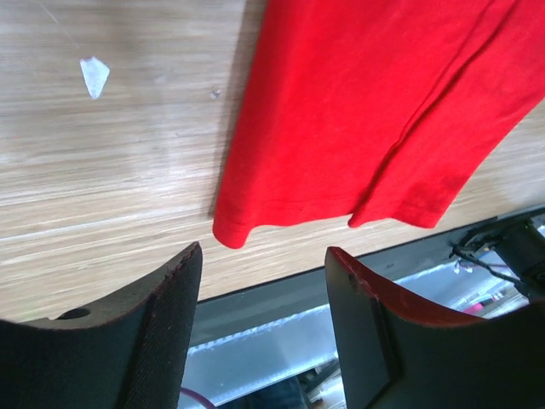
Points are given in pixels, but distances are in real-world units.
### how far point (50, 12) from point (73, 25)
0.006 m.

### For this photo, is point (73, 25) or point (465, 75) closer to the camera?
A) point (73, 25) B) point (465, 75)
A) point (73, 25)

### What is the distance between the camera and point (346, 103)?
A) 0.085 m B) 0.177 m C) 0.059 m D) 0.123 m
B) 0.177 m

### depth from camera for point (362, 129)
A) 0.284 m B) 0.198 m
B) 0.198 m

